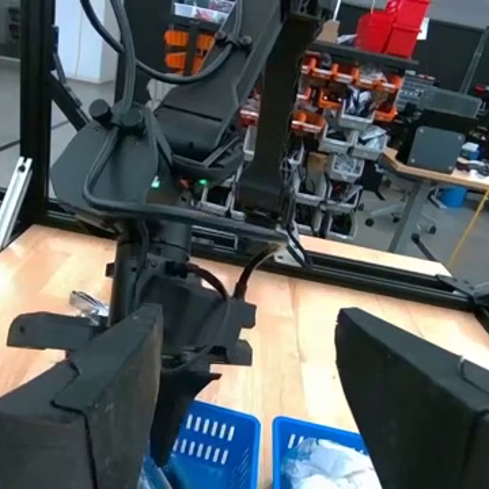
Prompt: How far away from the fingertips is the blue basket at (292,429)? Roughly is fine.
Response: 275 millimetres

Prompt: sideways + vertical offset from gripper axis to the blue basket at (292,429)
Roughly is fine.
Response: right 60 millimetres, down 202 millimetres

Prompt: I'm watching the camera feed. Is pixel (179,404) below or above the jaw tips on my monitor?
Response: below

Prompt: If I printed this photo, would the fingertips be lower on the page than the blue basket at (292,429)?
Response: no

